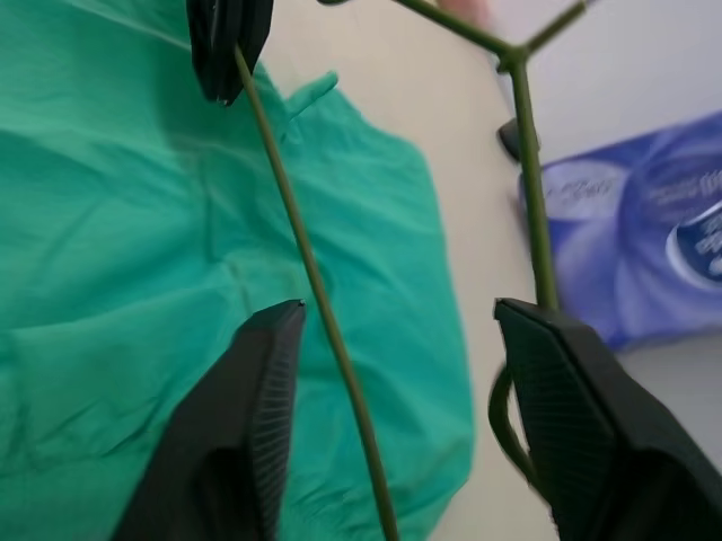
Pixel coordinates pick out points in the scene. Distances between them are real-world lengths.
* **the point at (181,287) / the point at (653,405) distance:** 17.6 cm
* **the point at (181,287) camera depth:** 19.3 cm
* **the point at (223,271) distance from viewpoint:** 21.3 cm
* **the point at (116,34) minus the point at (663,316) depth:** -23.5 cm
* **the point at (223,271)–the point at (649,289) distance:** 45.7 cm
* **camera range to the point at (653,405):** 6.3 cm
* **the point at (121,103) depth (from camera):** 21.0 cm
